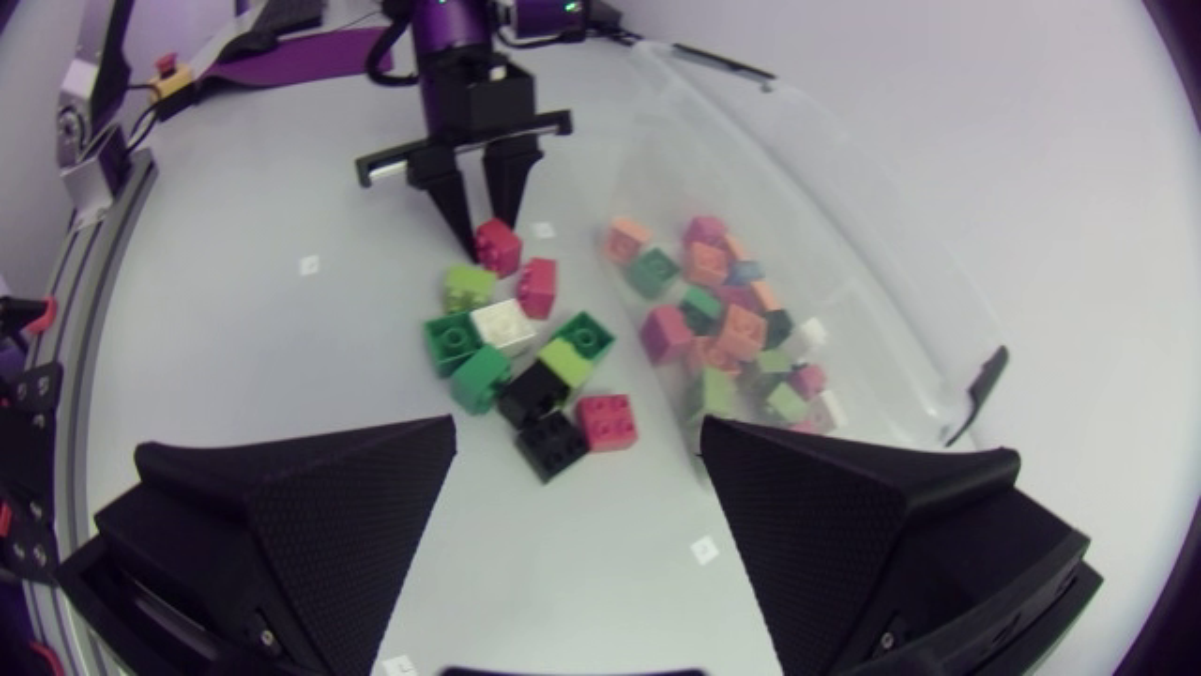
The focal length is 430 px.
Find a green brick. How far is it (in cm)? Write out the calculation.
Position in the image: (481, 376)
Edges: (459, 403), (506, 357)
Size in the image = √((506 − 459)² + (403 − 357)²) = 66 px
Real size ≈ 3.9 cm
Depth = focal length × real size ÷ size in the image = 430 × 3.9 ÷ 66 = 25.4 cm
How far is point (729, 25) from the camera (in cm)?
63.9
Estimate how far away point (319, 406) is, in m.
0.224
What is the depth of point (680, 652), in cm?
19.1
